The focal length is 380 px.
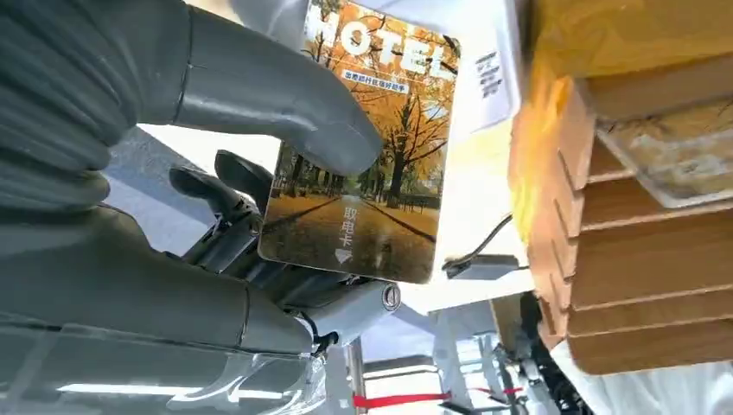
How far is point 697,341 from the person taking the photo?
0.21m

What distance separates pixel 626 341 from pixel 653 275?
54 millimetres

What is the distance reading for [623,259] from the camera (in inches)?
7.67

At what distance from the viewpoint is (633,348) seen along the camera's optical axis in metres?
0.21

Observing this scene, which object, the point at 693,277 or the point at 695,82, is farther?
the point at 693,277

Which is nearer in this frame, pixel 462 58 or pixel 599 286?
pixel 462 58

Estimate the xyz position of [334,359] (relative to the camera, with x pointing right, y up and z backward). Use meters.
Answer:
(-0.123, -0.557, -1.395)

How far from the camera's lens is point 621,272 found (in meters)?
0.19

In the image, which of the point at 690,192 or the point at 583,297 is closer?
the point at 690,192

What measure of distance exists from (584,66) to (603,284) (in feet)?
0.37

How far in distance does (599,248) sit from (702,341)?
3.25 inches

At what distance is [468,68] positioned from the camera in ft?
0.51

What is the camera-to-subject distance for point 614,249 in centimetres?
19.9

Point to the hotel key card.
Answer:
(402, 186)

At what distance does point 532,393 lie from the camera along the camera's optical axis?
1651 millimetres

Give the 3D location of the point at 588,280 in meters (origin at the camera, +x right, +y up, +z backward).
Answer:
(0.115, -0.037, -0.194)

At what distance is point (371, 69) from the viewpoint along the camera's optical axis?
0.421 feet

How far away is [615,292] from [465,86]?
129mm
